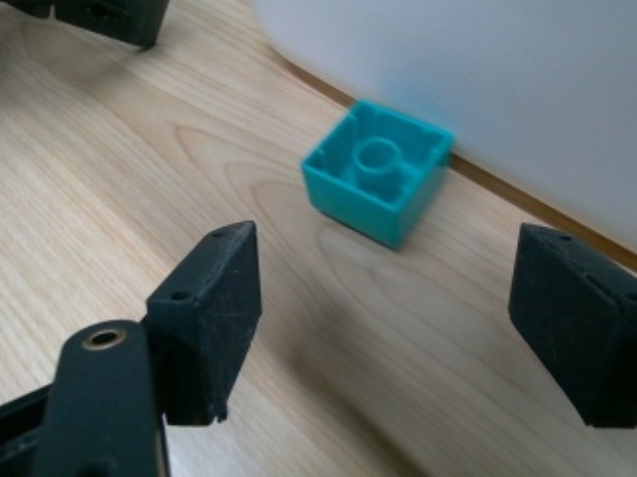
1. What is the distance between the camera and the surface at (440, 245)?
12.8 centimeters
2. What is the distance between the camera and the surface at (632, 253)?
11.5 centimeters
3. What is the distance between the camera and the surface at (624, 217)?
10.1 centimeters
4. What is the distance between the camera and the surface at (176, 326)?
6.6 centimeters
